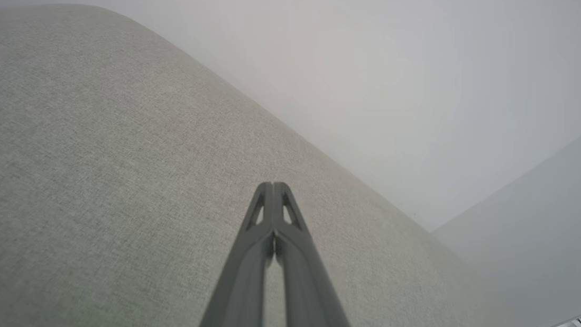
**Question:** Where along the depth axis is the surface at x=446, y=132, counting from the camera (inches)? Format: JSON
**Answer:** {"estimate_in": 26.9}

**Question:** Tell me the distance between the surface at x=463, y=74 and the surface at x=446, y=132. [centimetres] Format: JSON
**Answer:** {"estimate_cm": 14.9}

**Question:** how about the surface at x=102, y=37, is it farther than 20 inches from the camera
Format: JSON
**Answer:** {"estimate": false}

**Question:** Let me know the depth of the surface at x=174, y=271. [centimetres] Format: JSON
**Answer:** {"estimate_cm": 17.7}

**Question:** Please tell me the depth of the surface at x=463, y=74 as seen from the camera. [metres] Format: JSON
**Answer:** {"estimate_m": 0.600}

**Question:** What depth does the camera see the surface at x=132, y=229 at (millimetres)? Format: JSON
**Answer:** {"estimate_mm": 177}

